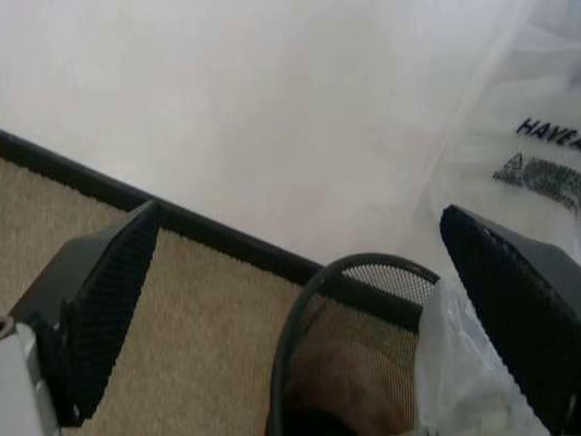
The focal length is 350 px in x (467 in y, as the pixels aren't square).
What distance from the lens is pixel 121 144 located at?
0.534 m

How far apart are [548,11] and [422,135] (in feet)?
0.475

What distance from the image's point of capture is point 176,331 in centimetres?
53.3

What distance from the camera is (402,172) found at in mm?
467

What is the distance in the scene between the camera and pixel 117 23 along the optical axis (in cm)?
42.4

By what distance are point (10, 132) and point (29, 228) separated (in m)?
0.132

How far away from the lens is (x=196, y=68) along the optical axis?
1.439 ft

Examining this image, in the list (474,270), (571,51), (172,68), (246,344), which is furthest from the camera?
(246,344)

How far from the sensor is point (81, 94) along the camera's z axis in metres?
0.495

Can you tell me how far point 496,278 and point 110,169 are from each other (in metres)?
0.594

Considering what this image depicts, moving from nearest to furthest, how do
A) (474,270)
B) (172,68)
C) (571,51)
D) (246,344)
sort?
(474,270), (571,51), (172,68), (246,344)

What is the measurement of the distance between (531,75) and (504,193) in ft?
0.417

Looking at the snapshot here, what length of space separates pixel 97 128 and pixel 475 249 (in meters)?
0.557

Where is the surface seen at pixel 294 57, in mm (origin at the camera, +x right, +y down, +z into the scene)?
(4, -139, 407)

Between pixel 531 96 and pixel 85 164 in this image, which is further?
pixel 85 164

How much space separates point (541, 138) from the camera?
40.4cm

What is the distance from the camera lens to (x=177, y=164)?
53.4 cm

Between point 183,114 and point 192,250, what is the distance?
196 mm

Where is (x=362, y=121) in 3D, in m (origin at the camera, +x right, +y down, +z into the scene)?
(0.087, -0.088, 0.438)

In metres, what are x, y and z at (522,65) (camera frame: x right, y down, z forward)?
(0.227, -0.112, 0.356)

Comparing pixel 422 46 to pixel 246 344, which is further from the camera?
pixel 246 344

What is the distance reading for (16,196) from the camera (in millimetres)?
571
